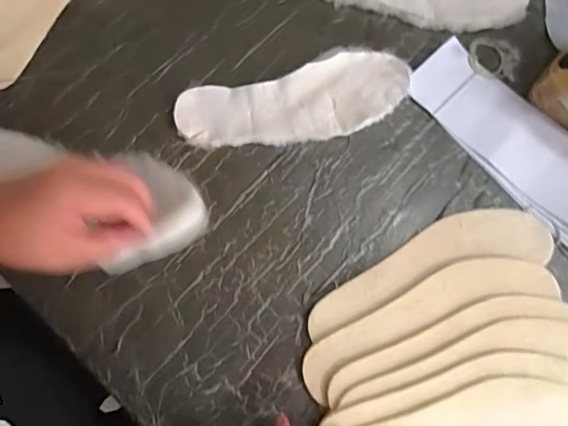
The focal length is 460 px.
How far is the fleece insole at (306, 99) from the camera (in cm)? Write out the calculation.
Edge pixels: (179, 133), (411, 74)
Physical size ~ 28.0 cm
Size in the image = sqrt((411 - 179)**2 + (133 - 74)**2) = 239 px
Depth = focal length * physical size / size in the image = 460 * 28.0 / 239 = 53.9 cm
